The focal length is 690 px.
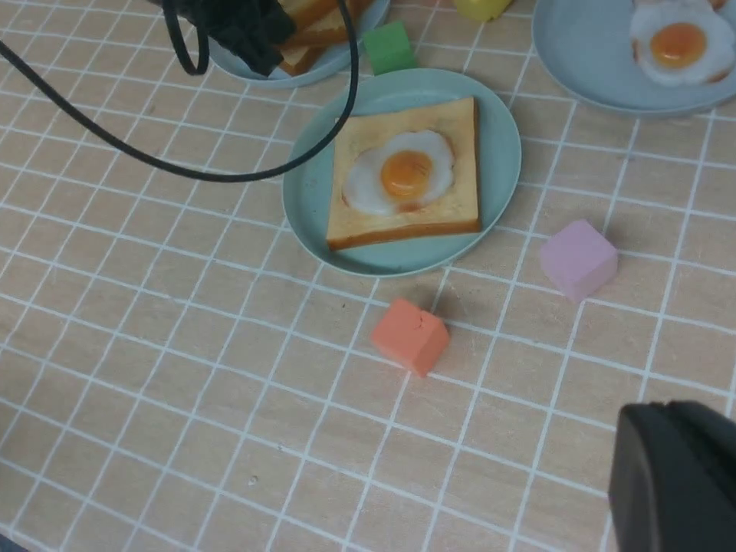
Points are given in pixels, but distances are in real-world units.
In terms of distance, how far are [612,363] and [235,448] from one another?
0.264 meters

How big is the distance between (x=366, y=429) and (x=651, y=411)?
379mm

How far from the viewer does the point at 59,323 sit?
599mm

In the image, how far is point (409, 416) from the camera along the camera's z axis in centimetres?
46.5

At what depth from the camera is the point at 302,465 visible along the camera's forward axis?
1.553ft

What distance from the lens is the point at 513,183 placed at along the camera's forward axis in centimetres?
50.4

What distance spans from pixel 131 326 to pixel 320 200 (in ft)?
0.609

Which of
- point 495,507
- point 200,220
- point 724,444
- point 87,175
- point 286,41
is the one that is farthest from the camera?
point 87,175

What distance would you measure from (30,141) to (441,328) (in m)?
0.502

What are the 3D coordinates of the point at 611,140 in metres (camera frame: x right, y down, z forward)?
(0.179, -0.100, 0.512)

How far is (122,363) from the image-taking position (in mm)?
559

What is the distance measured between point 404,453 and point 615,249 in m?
0.188

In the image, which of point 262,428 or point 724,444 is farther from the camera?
point 262,428

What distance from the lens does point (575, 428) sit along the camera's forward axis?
0.428 m

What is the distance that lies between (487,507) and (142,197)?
1.339ft

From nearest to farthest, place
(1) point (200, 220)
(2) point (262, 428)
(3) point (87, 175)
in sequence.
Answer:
(2) point (262, 428) < (1) point (200, 220) < (3) point (87, 175)

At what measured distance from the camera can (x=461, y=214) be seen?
0.490 meters

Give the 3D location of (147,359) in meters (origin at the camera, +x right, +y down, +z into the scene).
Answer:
(-0.174, 0.066, 0.554)

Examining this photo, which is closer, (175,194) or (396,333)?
(396,333)

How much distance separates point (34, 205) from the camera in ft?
2.217

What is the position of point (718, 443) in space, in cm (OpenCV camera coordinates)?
(4.8, 2.3, 9.4)

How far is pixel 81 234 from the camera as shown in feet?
2.094

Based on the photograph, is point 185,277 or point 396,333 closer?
point 396,333
